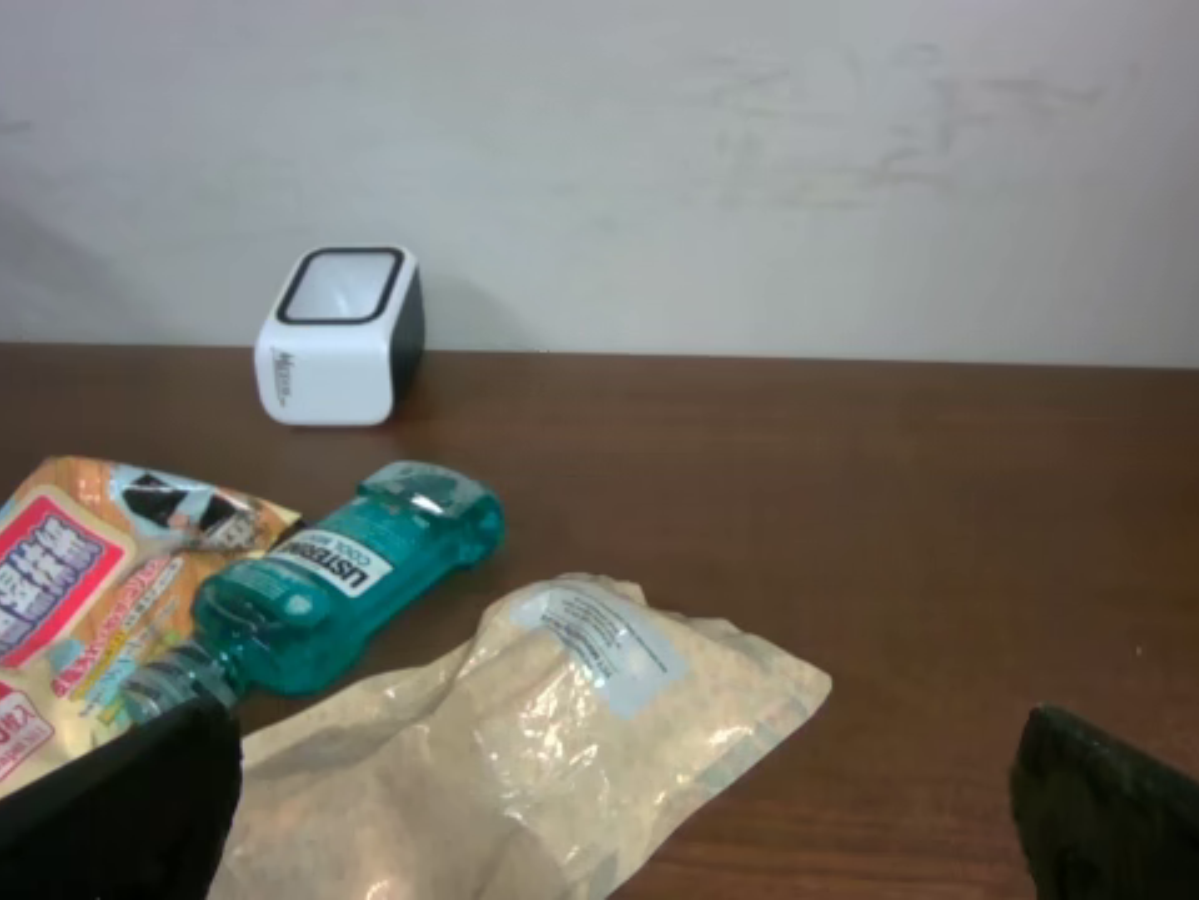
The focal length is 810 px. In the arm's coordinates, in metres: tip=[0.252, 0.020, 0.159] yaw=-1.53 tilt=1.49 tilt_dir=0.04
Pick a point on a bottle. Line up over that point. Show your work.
Bottle: pixel (293, 608)
Where the gripper would land: below the image
Gap right in the image ~ -0.138 m
Gap up in the image ~ 0.184 m
Image right, in the arm's axes = (cos(yaw), sin(yaw)) = (cos(-1.53), sin(-1.53)) = (0.041, -0.999)
Image up, in the arm's axes = (-sin(yaw), cos(yaw)) = (0.999, 0.041)
Move = gap right * image right + gap up * image up = -0.138 * (0.041, -0.999) + 0.184 * (0.999, 0.041) = (0.178, 0.145) m
Target = tip + move = (0.252, 0.020) + (0.178, 0.145) = (0.430, 0.165) m
Length of the move = sqrt(0.178**2 + 0.145**2) = 0.230 m
Lined up before the move (within 0.02 m)? 0.230 >= 0.02, so no
